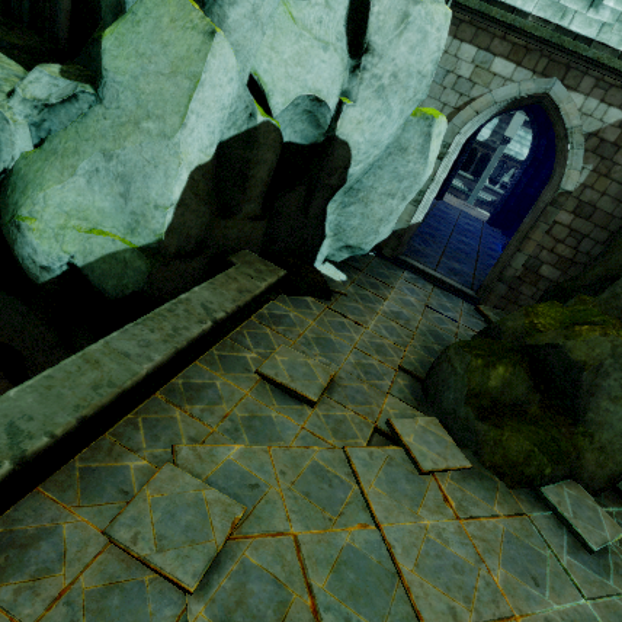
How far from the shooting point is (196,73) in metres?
6.84

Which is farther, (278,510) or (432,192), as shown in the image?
(432,192)

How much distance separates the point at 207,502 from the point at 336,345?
4470 mm

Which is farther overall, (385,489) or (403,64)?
(403,64)

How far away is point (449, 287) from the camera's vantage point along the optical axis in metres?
13.5

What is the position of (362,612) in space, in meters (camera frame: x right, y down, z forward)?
(0.52, 3.04, 4.50)

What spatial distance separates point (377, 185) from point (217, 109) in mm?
4252

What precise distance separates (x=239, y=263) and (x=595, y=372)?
20.4 feet

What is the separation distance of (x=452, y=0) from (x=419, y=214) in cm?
484

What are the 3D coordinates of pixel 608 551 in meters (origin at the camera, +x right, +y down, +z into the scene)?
(4.27, 3.48, 6.60)

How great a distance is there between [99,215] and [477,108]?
9264 mm

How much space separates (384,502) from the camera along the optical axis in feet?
19.0

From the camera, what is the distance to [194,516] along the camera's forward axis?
4627 mm

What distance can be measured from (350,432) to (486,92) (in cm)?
930

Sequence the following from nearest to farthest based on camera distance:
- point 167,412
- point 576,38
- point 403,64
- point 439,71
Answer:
point 167,412
point 403,64
point 576,38
point 439,71

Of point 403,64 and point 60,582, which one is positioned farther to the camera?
point 403,64

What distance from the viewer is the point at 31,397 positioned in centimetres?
436

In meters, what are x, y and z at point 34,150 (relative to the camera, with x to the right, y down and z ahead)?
(-4.53, -2.59, 7.66)

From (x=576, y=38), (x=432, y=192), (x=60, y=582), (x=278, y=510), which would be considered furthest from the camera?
(x=432, y=192)

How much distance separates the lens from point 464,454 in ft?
23.7

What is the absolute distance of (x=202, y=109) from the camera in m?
7.06

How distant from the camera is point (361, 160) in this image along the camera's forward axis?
31.8 ft

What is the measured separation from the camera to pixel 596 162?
1143cm
